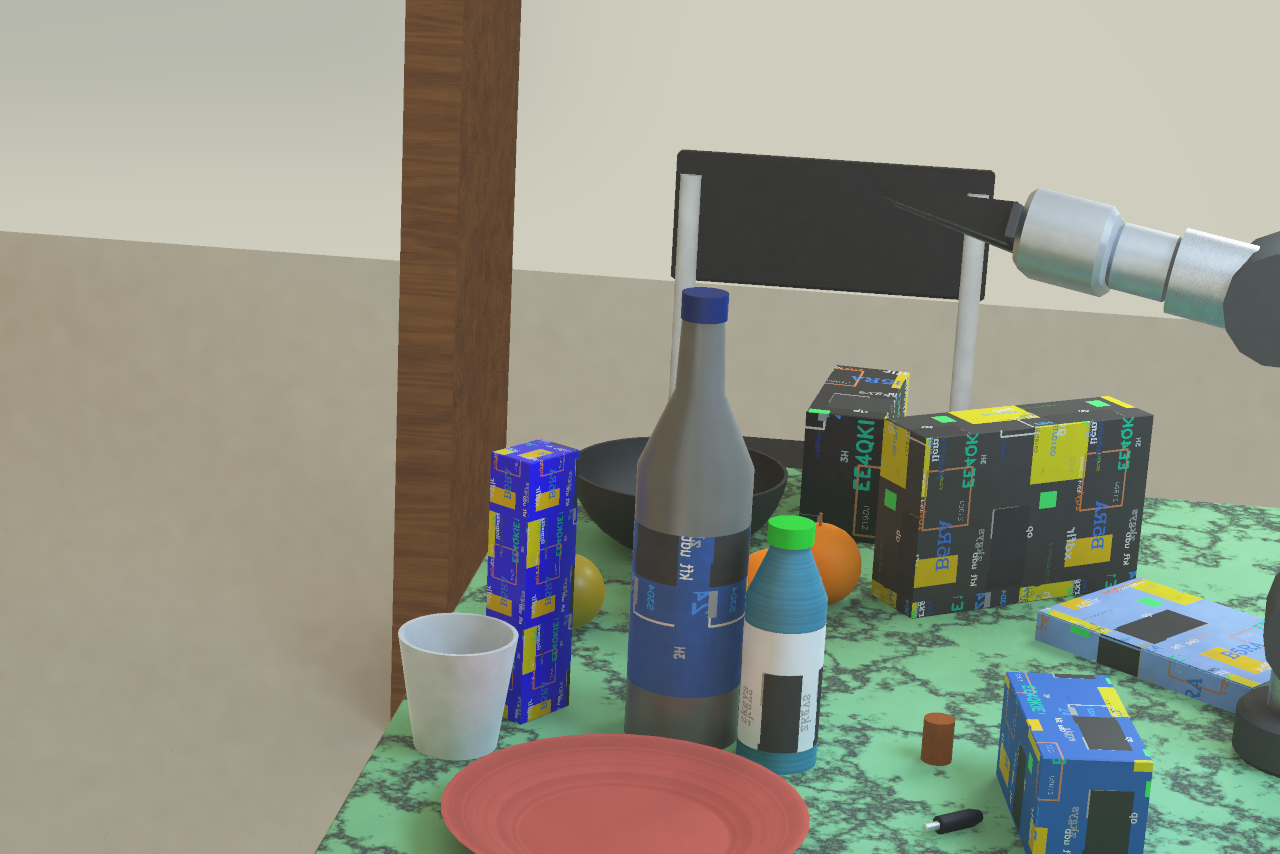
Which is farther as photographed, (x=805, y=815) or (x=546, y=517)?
(x=546, y=517)

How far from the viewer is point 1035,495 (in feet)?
6.219

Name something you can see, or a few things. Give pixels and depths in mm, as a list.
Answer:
- box [849, 447]: 2022 mm

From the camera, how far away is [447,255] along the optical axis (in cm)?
328.1

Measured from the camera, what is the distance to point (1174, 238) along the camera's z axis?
1568 mm

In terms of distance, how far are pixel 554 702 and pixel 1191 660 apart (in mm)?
460

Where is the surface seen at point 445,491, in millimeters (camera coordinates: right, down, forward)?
(-267, 88, 3372)

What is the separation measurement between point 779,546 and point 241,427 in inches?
136.68

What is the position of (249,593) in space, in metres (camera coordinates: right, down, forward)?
(-0.636, 0.271, 4.007)

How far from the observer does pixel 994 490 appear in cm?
187.6

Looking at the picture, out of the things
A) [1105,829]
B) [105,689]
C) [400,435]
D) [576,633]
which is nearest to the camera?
[1105,829]

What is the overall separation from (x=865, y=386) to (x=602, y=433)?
2.900 m

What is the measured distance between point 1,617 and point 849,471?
7.161 feet

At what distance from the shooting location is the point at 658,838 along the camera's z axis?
1.477 meters

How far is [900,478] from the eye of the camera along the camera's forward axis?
186.8 cm

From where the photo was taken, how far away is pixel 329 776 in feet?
10.961

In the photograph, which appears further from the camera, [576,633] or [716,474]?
[576,633]

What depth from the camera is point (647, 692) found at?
1605mm
